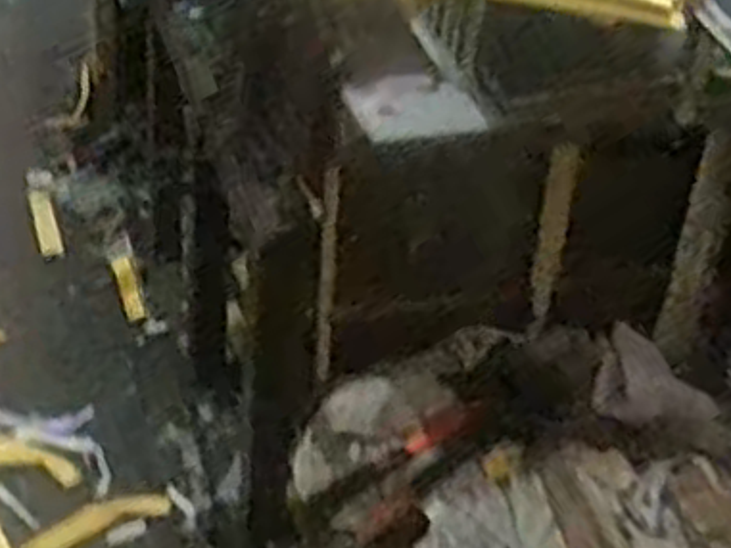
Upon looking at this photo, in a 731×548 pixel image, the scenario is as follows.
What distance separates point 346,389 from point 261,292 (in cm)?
18.9

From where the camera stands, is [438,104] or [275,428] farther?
[275,428]

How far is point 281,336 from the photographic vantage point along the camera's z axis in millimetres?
1631

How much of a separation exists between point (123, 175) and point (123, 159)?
0.040 meters

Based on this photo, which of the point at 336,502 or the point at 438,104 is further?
the point at 336,502

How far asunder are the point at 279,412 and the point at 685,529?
21.87 inches

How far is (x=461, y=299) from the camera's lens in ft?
5.949

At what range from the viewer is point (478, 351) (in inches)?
72.63

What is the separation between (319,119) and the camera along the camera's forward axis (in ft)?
4.249

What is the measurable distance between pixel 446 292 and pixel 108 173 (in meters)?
1.082

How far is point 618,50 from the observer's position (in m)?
1.666

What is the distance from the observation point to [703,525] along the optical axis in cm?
169.5

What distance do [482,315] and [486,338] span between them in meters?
0.043

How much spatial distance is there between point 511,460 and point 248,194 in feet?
1.647

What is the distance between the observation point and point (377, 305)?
1.734m

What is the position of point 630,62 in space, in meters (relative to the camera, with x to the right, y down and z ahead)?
(0.354, -0.285, 1.669)

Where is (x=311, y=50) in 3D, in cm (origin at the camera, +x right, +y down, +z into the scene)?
(-5.5, -22.9, 126.1)

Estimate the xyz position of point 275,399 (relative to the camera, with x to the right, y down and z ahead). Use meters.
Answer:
(-0.120, 0.165, 1.660)

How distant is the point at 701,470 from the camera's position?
1748mm

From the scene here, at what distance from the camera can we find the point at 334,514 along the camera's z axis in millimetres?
1653
